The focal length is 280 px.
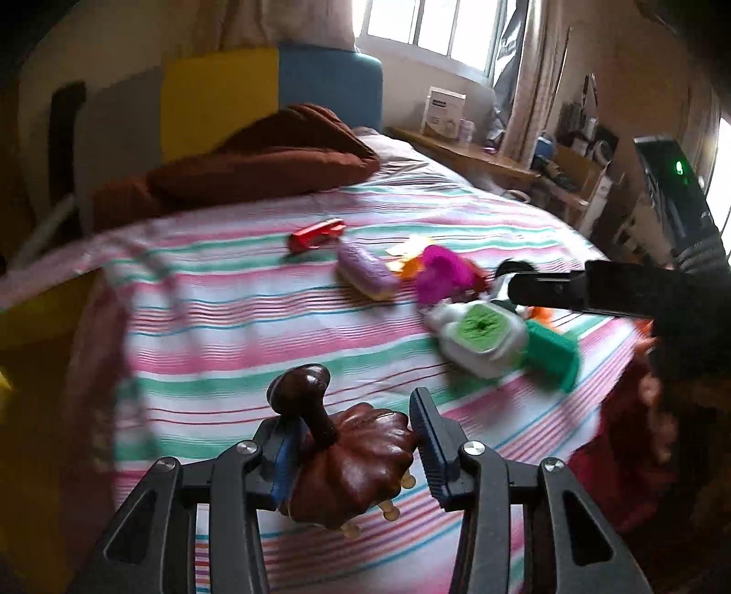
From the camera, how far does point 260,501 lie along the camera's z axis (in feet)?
0.206

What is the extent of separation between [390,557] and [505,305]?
21.1cm

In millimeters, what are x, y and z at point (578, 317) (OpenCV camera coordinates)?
(283, -1, 285)

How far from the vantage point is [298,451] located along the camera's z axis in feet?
0.305

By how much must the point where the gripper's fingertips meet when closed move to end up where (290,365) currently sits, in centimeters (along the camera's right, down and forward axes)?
(-4.7, -0.2, 5.9)

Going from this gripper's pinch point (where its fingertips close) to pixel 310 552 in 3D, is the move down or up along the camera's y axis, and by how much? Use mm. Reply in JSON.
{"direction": "down", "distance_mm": 83}

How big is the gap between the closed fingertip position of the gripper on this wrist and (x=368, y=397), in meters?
0.053

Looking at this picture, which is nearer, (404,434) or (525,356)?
(404,434)

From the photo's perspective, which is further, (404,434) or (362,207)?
(362,207)

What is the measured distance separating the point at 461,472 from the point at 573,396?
8.17 inches

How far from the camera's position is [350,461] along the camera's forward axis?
8.8 cm

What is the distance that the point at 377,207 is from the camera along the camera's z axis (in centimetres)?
39.6

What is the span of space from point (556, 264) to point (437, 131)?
92.8 centimetres

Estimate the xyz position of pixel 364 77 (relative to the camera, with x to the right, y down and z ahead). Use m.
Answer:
(0.016, -0.839, 0.717)

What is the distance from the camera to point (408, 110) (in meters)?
1.075

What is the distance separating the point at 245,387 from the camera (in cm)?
17.0

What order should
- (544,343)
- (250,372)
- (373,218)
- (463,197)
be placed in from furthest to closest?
(463,197) → (373,218) → (544,343) → (250,372)

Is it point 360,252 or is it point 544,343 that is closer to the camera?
point 544,343

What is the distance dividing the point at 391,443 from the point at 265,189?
38.8cm

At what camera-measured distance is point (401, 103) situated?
1.038m

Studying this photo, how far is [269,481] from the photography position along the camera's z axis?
68mm

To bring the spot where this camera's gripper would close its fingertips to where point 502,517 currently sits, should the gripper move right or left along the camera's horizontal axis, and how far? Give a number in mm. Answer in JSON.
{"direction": "right", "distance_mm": 34}

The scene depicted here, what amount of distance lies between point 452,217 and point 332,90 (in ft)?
2.309

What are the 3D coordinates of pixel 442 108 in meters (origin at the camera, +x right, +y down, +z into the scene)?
(0.347, -0.881, 0.900)

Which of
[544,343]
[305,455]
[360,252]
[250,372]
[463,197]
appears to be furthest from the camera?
[463,197]

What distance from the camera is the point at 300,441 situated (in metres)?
0.096

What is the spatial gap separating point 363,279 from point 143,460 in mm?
219
